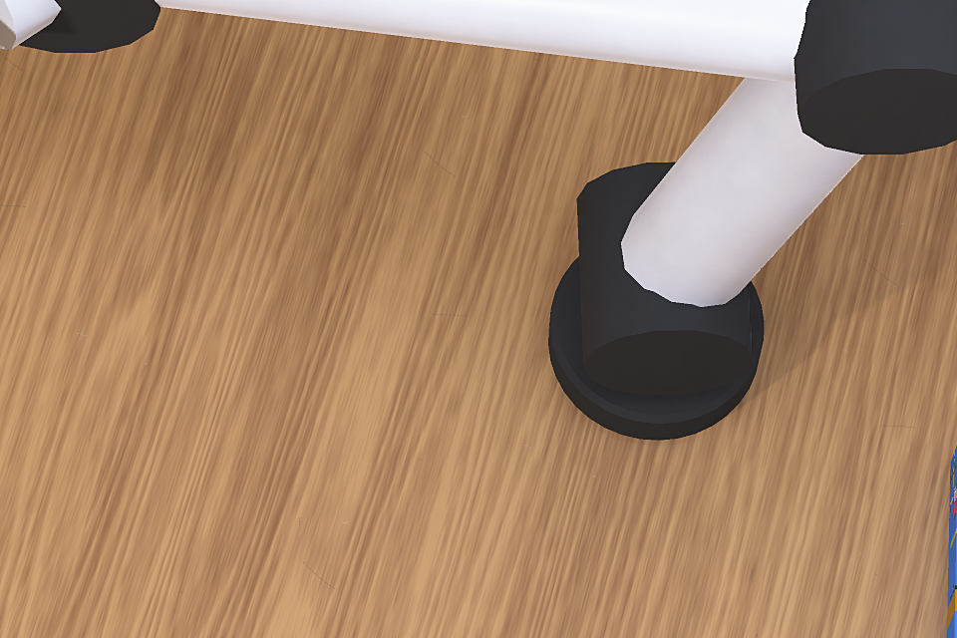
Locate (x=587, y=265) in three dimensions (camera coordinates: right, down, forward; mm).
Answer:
(64, -32, 2295)

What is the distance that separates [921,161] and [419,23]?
1.602ft

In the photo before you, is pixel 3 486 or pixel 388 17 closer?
pixel 388 17

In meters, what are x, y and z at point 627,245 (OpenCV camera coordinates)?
(0.087, -0.043, 2.264)

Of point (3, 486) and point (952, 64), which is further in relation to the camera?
point (3, 486)

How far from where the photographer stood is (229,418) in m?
2.373

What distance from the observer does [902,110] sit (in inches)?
78.39

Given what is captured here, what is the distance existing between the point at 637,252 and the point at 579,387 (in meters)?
0.134

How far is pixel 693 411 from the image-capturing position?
234.4 centimetres

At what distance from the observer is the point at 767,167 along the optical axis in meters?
2.102

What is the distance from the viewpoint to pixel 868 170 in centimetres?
245.0

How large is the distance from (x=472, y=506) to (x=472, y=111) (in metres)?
0.268

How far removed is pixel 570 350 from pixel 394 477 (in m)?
0.132

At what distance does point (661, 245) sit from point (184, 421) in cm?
33.8

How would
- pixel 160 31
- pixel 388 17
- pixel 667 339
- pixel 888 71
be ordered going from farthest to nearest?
pixel 160 31
pixel 667 339
pixel 388 17
pixel 888 71

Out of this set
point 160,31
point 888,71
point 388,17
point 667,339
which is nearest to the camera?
point 888,71

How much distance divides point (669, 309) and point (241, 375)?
0.292 metres

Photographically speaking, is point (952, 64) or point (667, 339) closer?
point (952, 64)

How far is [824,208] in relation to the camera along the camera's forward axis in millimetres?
2438

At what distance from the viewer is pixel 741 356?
89.82 inches

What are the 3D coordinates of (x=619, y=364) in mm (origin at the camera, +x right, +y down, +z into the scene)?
(83, 27, 2288)

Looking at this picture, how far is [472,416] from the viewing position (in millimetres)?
2377

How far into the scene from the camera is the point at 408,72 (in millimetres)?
2471
